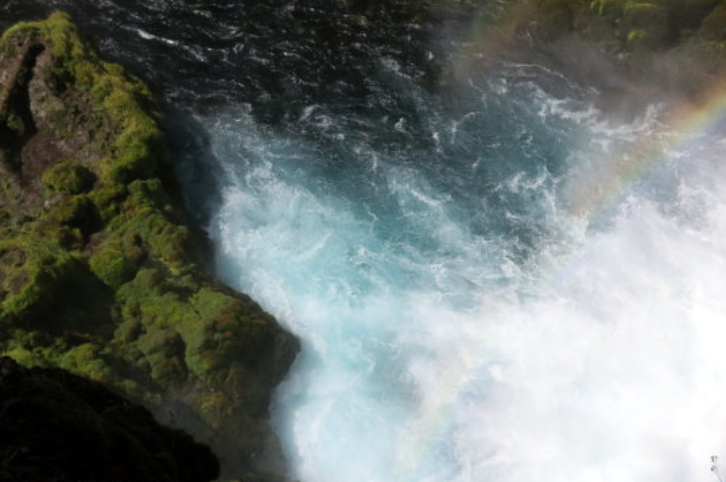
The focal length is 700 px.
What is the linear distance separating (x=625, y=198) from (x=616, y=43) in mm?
5882

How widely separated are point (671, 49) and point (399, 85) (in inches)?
300

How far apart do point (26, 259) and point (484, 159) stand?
33.7 feet

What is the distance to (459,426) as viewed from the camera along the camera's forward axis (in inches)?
465

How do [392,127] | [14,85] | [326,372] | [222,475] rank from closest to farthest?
[222,475]
[326,372]
[14,85]
[392,127]

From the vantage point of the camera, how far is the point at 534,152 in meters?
17.4

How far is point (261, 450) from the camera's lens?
11.2 metres

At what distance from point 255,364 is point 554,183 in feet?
28.3

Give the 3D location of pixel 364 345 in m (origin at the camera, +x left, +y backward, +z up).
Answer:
(-0.03, -13.07, -1.96)

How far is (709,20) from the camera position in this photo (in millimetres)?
18761

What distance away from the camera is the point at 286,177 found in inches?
647

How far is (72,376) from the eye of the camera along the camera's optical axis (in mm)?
5339

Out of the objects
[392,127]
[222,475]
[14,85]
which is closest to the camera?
[222,475]

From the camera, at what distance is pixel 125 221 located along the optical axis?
529 inches

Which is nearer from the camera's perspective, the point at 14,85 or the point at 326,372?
the point at 326,372

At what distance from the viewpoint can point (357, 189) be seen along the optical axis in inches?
640

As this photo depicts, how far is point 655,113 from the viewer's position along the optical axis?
720 inches

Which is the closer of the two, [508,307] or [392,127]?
[508,307]

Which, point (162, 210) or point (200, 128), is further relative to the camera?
point (200, 128)

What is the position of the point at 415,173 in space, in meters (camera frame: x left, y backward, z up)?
(-1.27, -16.81, 1.63)

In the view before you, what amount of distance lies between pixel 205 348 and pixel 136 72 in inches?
406

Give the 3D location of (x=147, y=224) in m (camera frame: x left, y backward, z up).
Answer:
(3.94, -13.37, 0.30)

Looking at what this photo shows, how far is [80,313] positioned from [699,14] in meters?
17.5
